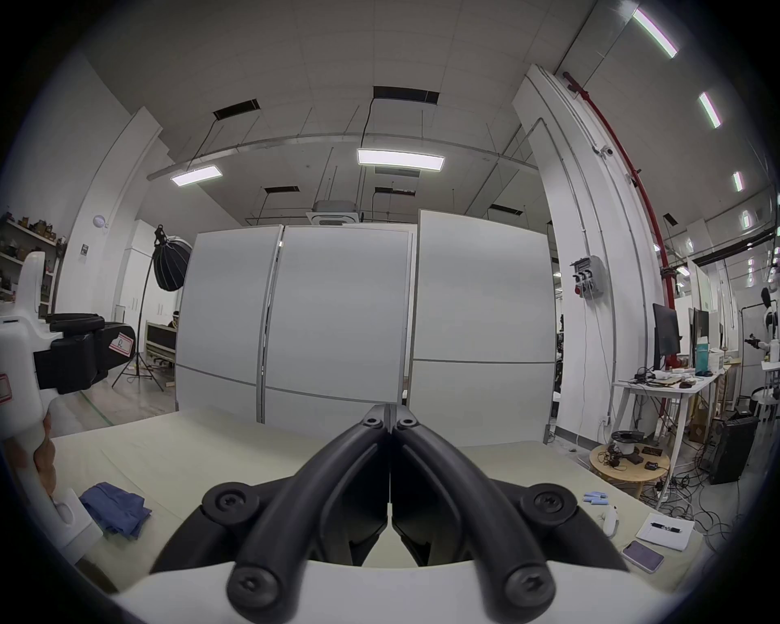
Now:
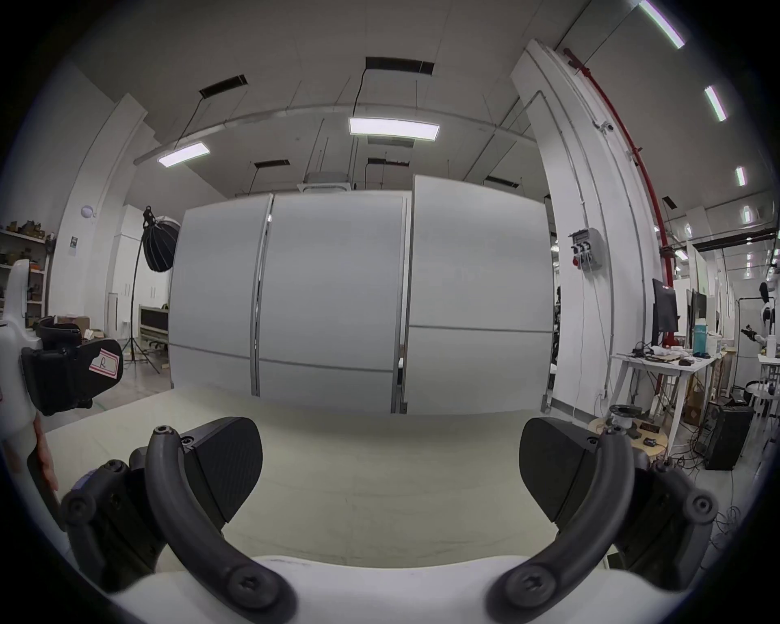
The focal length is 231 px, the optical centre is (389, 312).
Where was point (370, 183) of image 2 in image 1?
[377, 212]
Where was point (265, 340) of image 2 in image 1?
[272, 367]
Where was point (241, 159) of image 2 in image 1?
[253, 184]
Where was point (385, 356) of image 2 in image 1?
[389, 388]
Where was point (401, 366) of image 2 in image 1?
[405, 398]
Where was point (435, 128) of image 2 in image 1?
[441, 159]
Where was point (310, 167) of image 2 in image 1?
[319, 195]
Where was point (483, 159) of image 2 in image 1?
[487, 187]
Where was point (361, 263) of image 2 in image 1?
[367, 297]
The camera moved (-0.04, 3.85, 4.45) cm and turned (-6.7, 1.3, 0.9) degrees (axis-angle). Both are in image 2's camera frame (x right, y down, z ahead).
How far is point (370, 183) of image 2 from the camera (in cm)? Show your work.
Same point in image 1: (377, 212)
Lens distortion: too large to triangulate
Depth: about 710.6 cm
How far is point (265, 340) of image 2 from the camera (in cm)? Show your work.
Same point in image 1: (272, 367)
Lens distortion: too large to triangulate
Depth: about 149.5 cm
